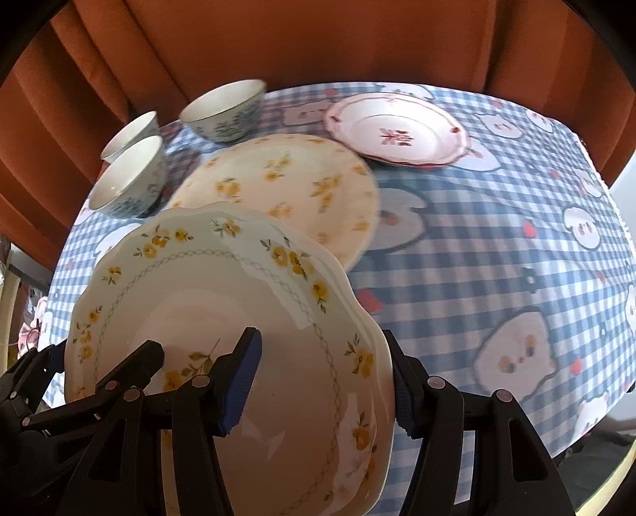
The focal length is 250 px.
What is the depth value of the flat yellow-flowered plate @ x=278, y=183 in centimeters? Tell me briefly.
Looks like 24.0 cm.

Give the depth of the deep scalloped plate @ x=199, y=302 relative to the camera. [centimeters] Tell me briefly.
The camera is 12.9 cm from the deep scalloped plate @ x=199, y=302.

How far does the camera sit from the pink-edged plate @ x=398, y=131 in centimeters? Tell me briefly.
Roughly 26.6 cm from the viewpoint.

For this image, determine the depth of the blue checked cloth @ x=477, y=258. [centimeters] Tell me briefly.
It's roughly 19.0 cm from the lens.

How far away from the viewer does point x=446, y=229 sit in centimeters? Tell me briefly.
I'd estimate 20.6 cm.

